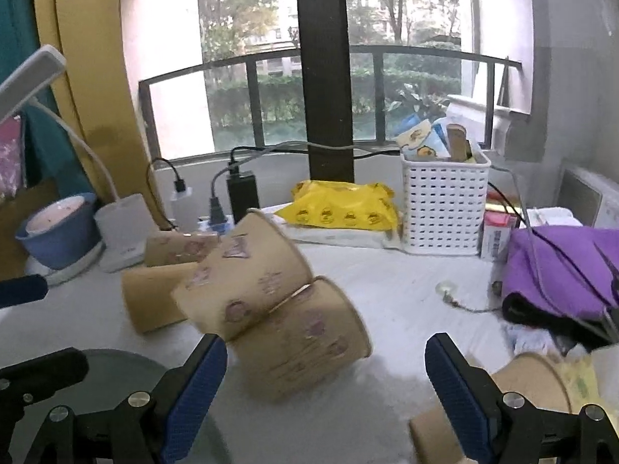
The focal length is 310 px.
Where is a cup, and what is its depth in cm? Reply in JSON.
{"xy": [255, 267], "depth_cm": 19.4}
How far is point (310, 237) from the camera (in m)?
0.394
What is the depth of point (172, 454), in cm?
6.3
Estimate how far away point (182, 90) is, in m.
1.700
